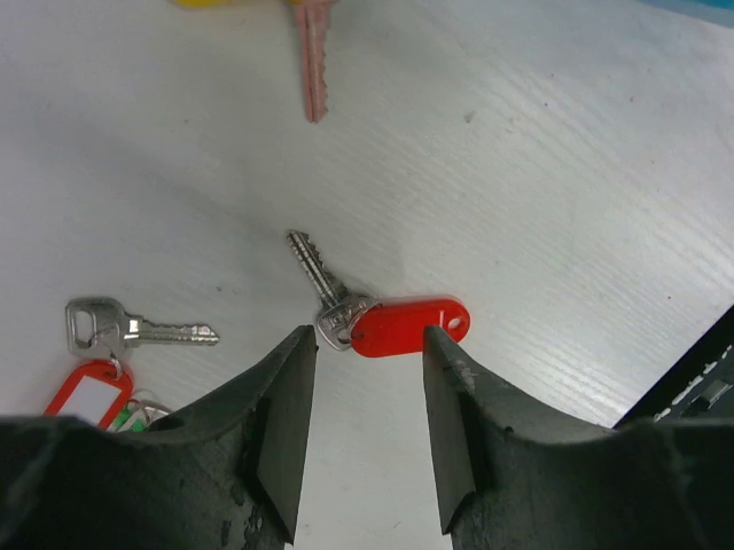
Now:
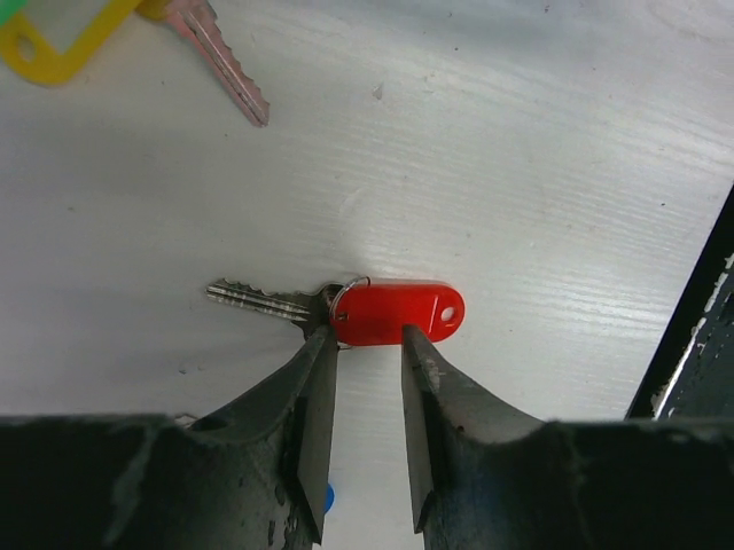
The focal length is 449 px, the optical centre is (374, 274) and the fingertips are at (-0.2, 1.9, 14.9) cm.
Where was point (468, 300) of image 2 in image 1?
[475, 318]
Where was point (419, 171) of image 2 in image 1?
[477, 194]
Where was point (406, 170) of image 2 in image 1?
[467, 189]
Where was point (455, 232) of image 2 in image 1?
[487, 255]
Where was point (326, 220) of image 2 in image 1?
[385, 206]
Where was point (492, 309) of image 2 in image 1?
[493, 333]
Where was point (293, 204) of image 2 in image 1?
[364, 183]
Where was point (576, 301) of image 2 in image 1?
[565, 353]
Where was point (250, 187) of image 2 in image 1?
[336, 156]
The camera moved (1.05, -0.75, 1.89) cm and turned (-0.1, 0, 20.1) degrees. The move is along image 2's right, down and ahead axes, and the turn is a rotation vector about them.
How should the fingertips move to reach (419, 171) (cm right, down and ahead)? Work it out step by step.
Same point in image 1: (477, 194)
Lens distortion: small
Corrected for the turn = (477, 194) rotated by (0.1, 0, -20.1) degrees = (443, 163)
Parallax in x = 443 - 419 = 24 px
Pixels from centre = 443 - 374 = 69 px
Depth = (focal length · move right - pixels from centre · move ahead) / parallax = (449 · 1.05 - 69 · 1.89) / 24 = (471.45 - 130.41) / 24 = 341.04 / 24 = 14.2 cm
Right of the camera = (x - centre x) · depth / focal length = (419 - 374) · 14.2 / 449 = 1.4 cm
Down from the camera = (y - centre y) · depth / focal length = (171 - 274) · 14.2 / 449 = -3.3 cm
From the fingertips = (right, down, depth) - fingertips = (1.4, -3.3, 14.2) - (-0.2, 1.9, 14.9) = (1.6, -5.2, -0.7) cm
Is that point where the fingertips would close? no
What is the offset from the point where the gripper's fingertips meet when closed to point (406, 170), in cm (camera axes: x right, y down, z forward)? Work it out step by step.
Same point in image 1: (467, 189)
Lens distortion: small
Corrected for the turn = (467, 189) rotated by (0.1, 0, -20.1) degrees = (432, 161)
Parallax in x = 432 - 406 = 26 px
Pixels from centre = 432 - 374 = 58 px
Depth = (focal length · move right - pixels from centre · move ahead) / parallax = (449 · 1.05 - 58 · 1.89) / 26 = (471.45 - 109.62) / 26 = 361.83 / 26 = 13.9 cm
Right of the camera = (x - centre x) · depth / focal length = (406 - 374) · 13.9 / 449 = 1.0 cm
Down from the camera = (y - centre y) · depth / focal length = (170 - 274) · 13.9 / 449 = -3.2 cm
From the fingertips = (right, down, depth) - fingertips = (1.0, -3.2, 13.9) - (-0.2, 1.9, 14.9) = (1.2, -5.1, -1.0) cm
Is that point where the fingertips would close? no
